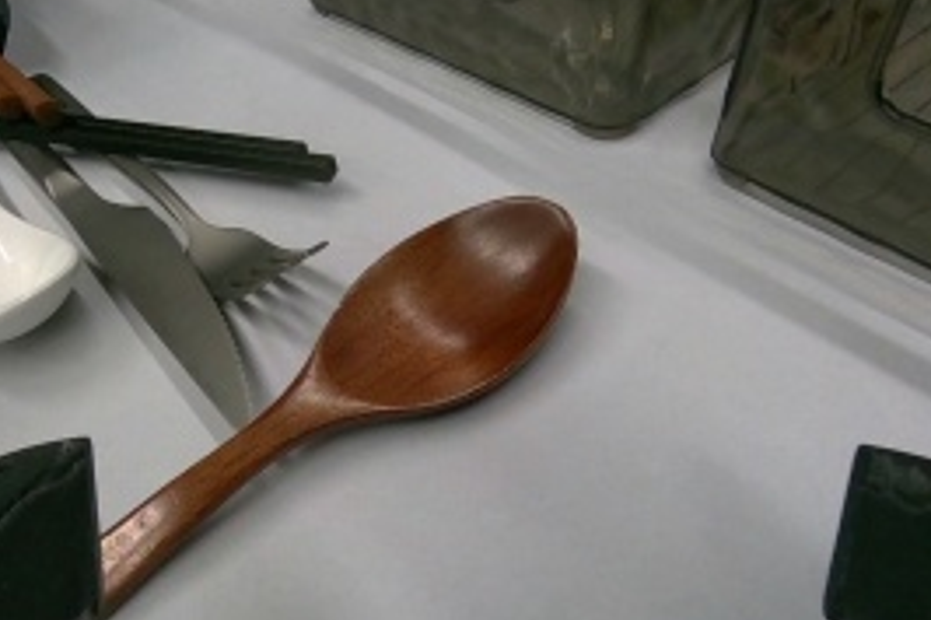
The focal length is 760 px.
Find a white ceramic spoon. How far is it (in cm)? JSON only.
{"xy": [1, 274], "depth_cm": 19.1}
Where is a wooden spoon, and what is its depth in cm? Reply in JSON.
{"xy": [442, 313], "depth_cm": 16.6}
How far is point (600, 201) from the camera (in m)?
0.201
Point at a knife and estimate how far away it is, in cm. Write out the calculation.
Position in the image: (131, 239)
Endpoints: (121, 286), (177, 238)
Size in pixels = sqrt((177 - 121)**2 + (286 - 238)**2) = 74 px
Actual size ~ 2.0 cm
Distance from the camera = focal length * actual size / size in pixels = 760 * 2.0 / 74 = 20.5 cm
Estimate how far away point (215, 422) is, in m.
0.170
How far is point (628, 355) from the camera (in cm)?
16.9
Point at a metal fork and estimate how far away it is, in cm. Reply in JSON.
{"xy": [239, 257], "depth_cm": 20.2}
